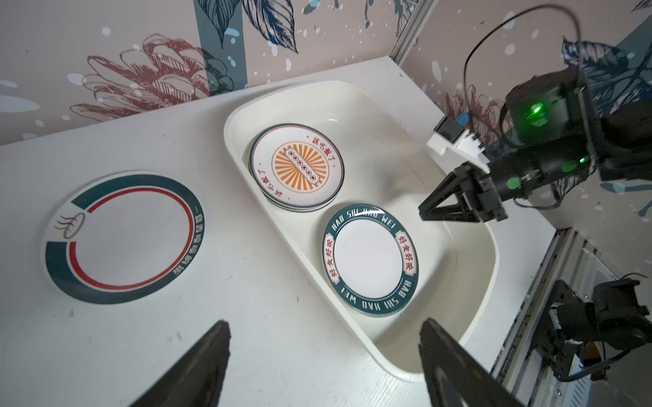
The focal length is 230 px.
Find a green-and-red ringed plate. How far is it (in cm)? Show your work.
Pixel: (122, 238)
Opposite edges: (120, 174), (128, 301)
Apparent size = sqrt((128 - 120)^2 + (301 - 174)^2) = 127 px
True size: about 17.8 cm
Distance from the camera = focal length * true size / apparent size = 230 * 17.8 / 127 = 32.2 cm
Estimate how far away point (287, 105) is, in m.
0.45
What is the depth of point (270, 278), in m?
0.36
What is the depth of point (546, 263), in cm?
56.2
